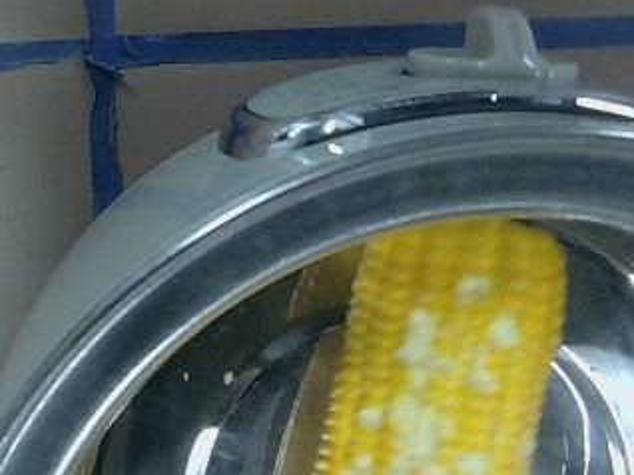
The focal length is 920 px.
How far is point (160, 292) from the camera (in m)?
0.173
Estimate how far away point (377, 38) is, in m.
0.298
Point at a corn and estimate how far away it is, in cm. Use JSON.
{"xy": [455, 314], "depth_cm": 21.8}
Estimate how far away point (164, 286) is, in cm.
17.2
